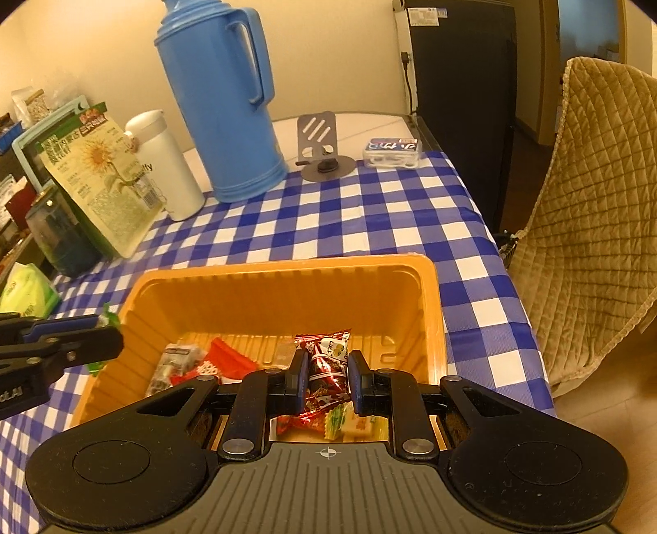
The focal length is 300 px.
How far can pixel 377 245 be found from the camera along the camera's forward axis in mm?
321

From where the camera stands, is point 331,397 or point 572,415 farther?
point 572,415

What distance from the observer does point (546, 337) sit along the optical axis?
52.0 cm

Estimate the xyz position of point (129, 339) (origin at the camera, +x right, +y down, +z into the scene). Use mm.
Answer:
(-181, 50, 235)

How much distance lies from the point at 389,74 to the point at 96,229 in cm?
98.7

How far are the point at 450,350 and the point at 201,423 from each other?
205mm

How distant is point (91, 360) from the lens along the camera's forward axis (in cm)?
12.5

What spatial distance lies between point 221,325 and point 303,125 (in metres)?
0.308

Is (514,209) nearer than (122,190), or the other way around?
(122,190)

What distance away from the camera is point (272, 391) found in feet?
0.294

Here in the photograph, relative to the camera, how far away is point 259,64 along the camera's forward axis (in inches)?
12.19

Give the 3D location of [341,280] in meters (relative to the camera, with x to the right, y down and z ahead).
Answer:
(0.010, -0.003, 0.224)

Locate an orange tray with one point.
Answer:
(279, 288)

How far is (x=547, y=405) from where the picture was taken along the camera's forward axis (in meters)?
0.177

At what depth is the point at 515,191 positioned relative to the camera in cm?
154.5

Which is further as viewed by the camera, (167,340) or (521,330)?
(167,340)

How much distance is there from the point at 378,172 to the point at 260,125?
0.615 feet

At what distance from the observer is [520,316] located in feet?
0.761

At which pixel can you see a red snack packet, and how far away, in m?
[325,366], 0.137 m
